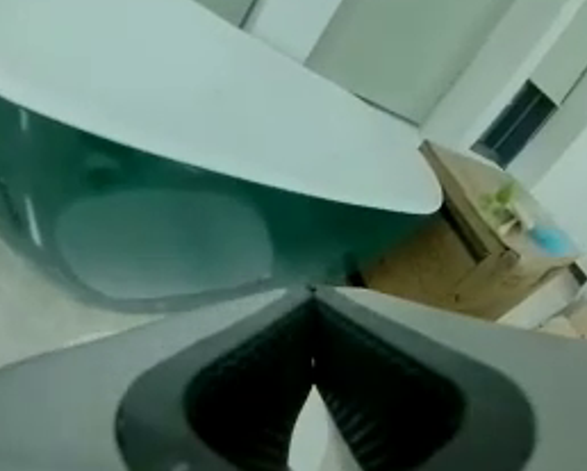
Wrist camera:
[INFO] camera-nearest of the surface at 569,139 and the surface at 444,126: The surface at 444,126
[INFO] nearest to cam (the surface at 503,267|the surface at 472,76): The surface at 503,267
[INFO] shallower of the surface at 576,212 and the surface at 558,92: The surface at 558,92
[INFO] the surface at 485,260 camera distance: 3.1 ft
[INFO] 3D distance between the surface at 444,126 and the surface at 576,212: 7.3 ft
